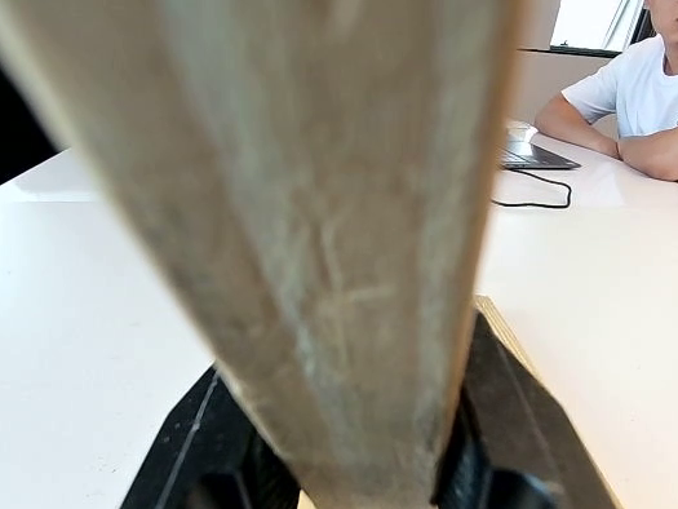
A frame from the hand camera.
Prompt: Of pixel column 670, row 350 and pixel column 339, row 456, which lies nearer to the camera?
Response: pixel column 339, row 456

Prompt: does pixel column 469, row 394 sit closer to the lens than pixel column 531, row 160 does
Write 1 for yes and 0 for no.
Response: 1

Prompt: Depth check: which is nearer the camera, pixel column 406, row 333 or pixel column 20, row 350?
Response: pixel column 406, row 333

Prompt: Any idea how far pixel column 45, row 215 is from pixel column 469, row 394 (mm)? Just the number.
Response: 461

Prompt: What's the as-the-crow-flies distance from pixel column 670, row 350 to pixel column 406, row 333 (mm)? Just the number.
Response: 325

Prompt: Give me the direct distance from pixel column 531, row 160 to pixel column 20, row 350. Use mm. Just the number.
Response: 725

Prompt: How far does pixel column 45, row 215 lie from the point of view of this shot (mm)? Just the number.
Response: 398

